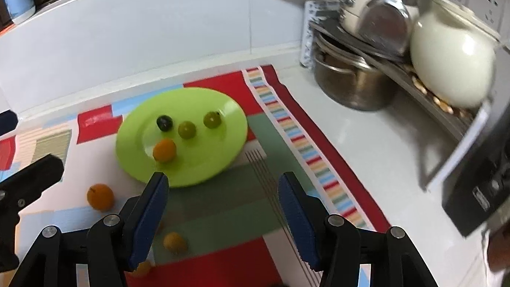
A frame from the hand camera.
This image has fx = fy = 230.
**will need to grip the small orange fruit seen at x=165, y=150, how wide is it
In centimetres, please. Format: JSON**
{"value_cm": 3.8}

**Which sits further from the lens, the small orange fruit seen at x=165, y=150 or the dark purple fruit seen at x=163, y=121? Format: JSON**
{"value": "dark purple fruit"}

**I need the actual distance from the small orange fruit seen at x=165, y=150 to the dark purple fruit seen at x=163, y=121, not the on-screen one. In centimetres, please. Format: JSON**
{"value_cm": 6.5}

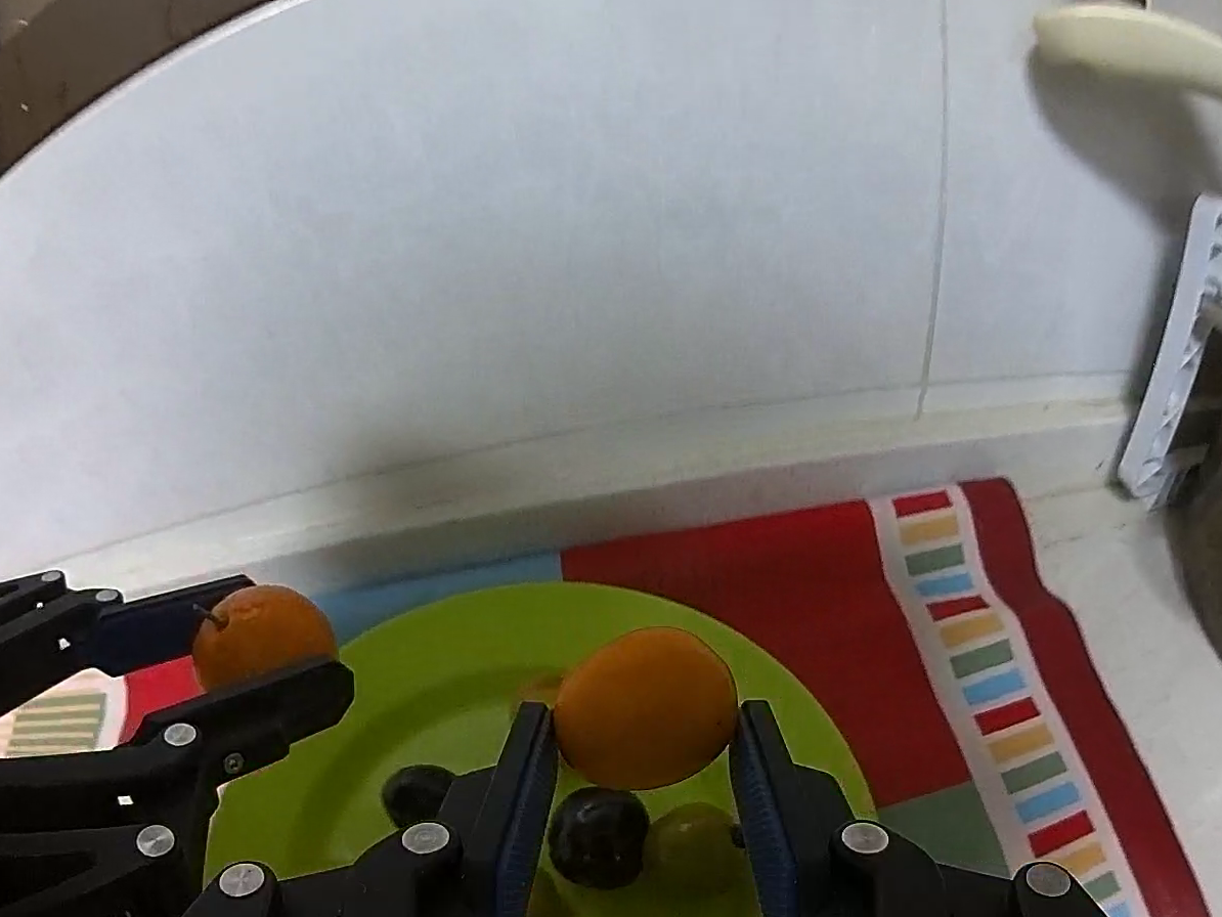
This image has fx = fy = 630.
**will need to grip the smooth orange seen at x=647, y=711, how wide is it
In centimetres, please. Format: JSON**
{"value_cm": 3.4}

**Which sits further from the lens, the smooth orange seen at x=647, y=711 or the green fruit seen at x=693, y=855? Format: JSON**
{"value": "green fruit"}

**I need the actual distance from the green plate seen at x=442, y=674 to the smooth orange seen at x=647, y=711, not the on-screen one. In centimetres, please. Format: JSON**
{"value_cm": 13.3}

